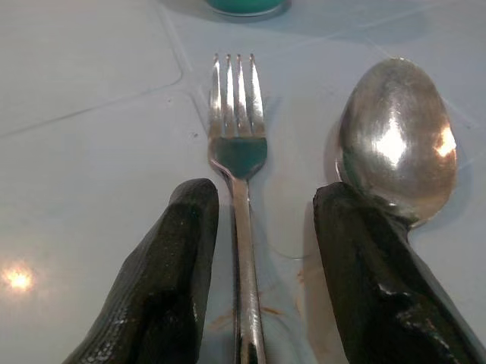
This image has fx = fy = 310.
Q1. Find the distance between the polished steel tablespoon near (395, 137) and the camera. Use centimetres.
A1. 10.3

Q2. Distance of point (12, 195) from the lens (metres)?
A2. 0.111

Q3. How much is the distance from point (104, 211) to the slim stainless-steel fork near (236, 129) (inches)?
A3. 2.3

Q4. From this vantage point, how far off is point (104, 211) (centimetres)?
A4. 10.7

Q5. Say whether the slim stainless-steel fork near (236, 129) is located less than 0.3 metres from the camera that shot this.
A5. yes

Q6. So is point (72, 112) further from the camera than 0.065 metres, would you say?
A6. yes

